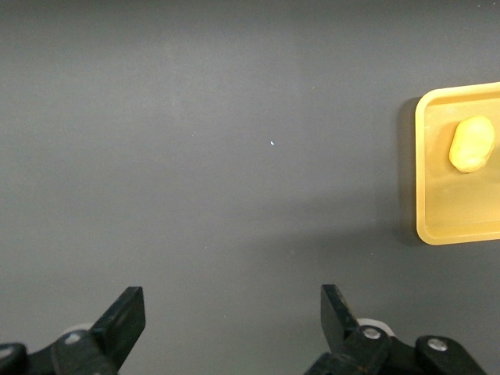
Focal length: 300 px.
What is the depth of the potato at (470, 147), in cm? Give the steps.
Real size ≈ 9.0 cm
Endpoints: (463, 172), (481, 116)
Size in pixels = √((481 − 463)² + (172 − 116)²) = 59 px
Depth = focal length × real size / size in pixels = 300 × 9.0 / 59 = 45.8 cm
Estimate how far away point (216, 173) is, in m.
0.537
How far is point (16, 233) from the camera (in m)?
0.563
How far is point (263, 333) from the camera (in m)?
0.591
